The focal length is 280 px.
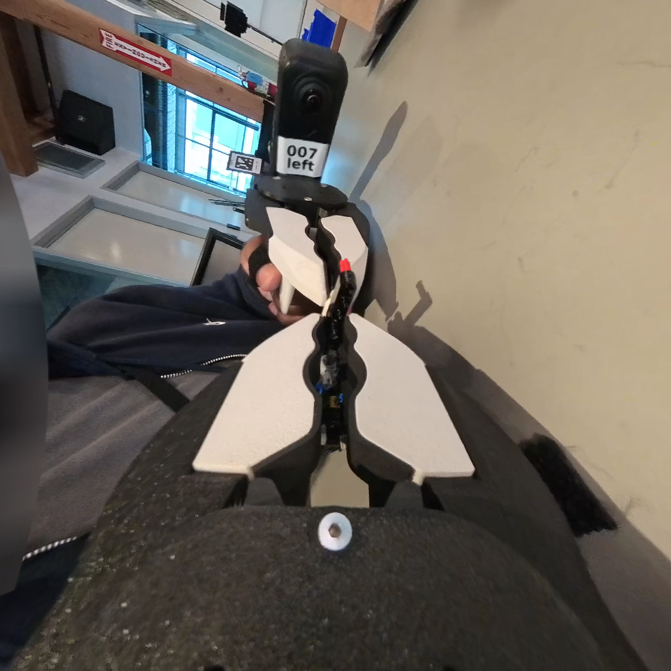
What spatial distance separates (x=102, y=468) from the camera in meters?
0.256

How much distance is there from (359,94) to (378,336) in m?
0.391

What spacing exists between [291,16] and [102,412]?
7.285 metres

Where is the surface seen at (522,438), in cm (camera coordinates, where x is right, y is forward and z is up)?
(6.0, 9.0, -3.3)

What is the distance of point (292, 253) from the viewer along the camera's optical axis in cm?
16.4

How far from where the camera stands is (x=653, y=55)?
7.8cm

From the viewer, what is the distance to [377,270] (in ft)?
0.699

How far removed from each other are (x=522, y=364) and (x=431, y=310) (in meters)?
0.056

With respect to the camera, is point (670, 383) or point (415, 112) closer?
point (670, 383)

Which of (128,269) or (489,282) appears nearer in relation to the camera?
(489,282)

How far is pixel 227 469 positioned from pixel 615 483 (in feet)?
0.303

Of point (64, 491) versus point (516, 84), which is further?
point (64, 491)

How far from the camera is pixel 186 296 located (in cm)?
36.0

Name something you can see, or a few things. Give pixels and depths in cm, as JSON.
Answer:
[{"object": "black lego assembly", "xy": [343, 294], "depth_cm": 12.6}, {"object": "dark navy sleeve", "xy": [152, 323], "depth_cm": 32.6}]

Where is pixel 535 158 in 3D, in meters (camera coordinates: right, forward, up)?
(0.075, 0.105, 0.066)

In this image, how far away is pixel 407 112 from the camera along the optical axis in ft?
0.704

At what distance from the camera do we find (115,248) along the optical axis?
2.544 m

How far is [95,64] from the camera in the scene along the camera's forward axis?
307.3cm
